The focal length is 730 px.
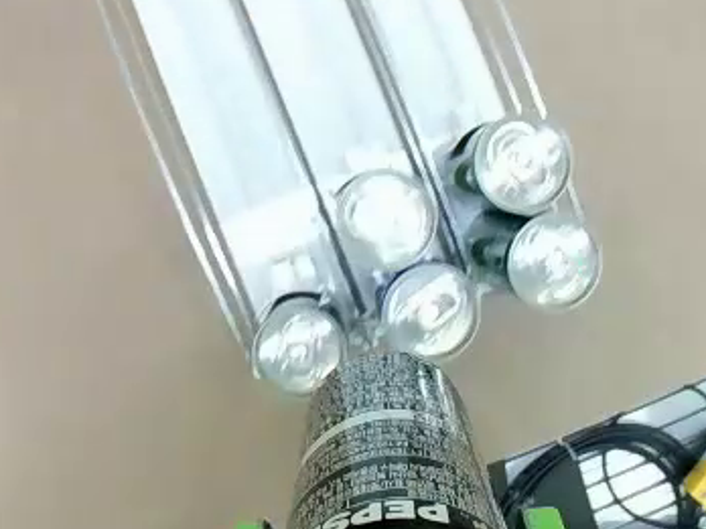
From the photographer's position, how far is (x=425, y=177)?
1.672 feet

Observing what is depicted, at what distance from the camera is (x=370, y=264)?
380 millimetres

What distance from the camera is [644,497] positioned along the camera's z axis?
2.280ft

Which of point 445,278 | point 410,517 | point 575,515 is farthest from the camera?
point 575,515

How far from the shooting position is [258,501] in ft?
1.764

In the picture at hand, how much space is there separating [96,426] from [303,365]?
0.227 metres

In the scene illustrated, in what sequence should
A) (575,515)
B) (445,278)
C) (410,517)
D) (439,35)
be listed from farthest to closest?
(575,515) → (439,35) → (445,278) → (410,517)

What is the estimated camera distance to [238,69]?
1.644ft

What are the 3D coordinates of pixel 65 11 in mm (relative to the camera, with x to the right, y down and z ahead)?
(-210, -194, 498)

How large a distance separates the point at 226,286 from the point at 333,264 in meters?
0.079

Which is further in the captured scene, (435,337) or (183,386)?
(183,386)

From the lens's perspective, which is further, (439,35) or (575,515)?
(575,515)

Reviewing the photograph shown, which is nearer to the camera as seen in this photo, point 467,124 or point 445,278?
point 445,278

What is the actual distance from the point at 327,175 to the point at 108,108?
0.167 m

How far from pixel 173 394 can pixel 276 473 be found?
0.325 feet

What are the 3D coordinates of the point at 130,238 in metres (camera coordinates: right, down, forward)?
(-0.161, -0.022, 0.516)

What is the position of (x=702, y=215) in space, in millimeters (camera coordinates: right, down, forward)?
(267, -45, 520)

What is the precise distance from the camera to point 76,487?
1.753 feet

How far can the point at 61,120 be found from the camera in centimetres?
50.6

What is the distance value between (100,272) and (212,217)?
9.3 centimetres

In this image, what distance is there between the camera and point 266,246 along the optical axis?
513mm

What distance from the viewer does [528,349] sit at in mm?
529

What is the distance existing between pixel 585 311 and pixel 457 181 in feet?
0.458
